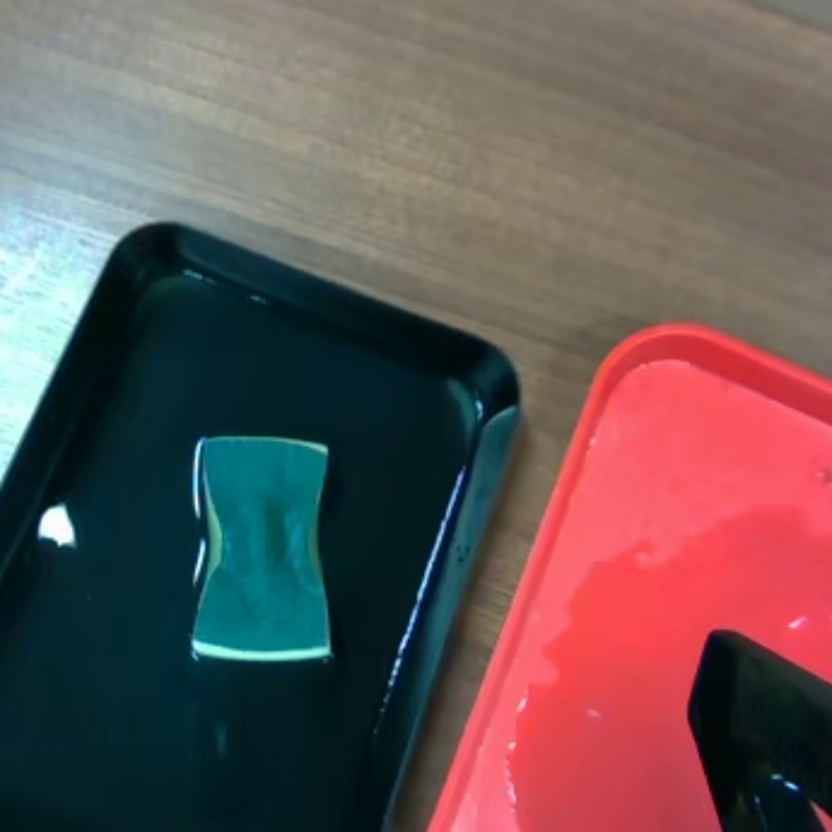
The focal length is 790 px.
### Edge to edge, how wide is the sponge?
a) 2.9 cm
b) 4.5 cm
b) 4.5 cm

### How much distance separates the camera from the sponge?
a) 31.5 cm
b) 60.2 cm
a) 31.5 cm

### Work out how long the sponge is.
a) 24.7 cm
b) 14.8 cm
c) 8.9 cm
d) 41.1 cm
c) 8.9 cm

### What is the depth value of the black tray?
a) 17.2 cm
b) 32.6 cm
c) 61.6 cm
b) 32.6 cm

